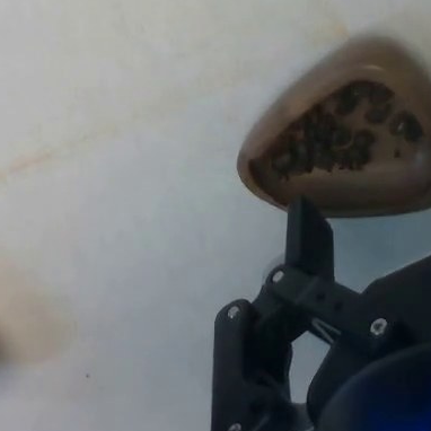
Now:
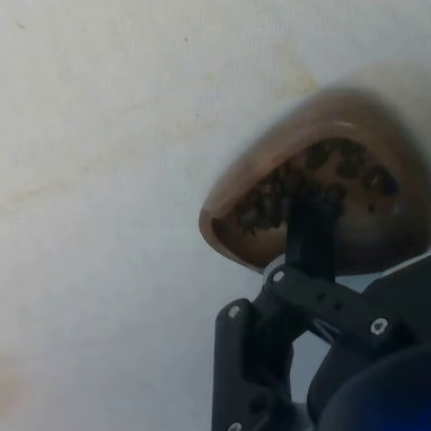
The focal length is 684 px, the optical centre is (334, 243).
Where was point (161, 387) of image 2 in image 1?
[199, 330]
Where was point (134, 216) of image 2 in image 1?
[178, 161]
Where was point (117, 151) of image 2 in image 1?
[164, 98]
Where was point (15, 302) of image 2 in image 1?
[67, 244]
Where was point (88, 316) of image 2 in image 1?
[133, 258]
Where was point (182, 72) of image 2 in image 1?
[224, 21]
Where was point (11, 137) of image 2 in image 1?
[69, 83]
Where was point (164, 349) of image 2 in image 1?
[202, 292]
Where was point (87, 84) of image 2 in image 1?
[138, 32]
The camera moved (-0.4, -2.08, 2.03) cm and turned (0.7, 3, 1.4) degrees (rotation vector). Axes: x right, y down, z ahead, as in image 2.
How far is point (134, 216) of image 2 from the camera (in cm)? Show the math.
In image 1: (178, 161)
Lens distortion: small
Without the rotation = (178, 161) rotated by (-0.7, -3, -1.4) degrees = (138, 173)
Shift in y = 173 - 216 = -43 px
Pixels from centre = 173 - 243 = -70 px
Depth = (focal length * move down - pixels from centre * move ahead) / shift = (684 * (-2.08) - (-70) * 2.03) / (-43) = (-1422.72 - (-142.1)) / (-43) = -1280.62 / (-43) = 29.8 cm
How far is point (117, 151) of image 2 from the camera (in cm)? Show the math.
In image 1: (164, 98)
Lens distortion: small
Without the rotation = (164, 98) rotated by (-0.7, -3, -1.4) degrees = (122, 109)
Shift in y = 109 - 151 = -42 px
Pixels from centre = 109 - 243 = -134 px
Depth = (focal length * move down - pixels from centre * move ahead) / shift = (684 * (-2.08) - (-134) * 2.03) / (-42) = (-1422.72 - (-272.02)) / (-42) = -1150.7 / (-42) = 27.4 cm
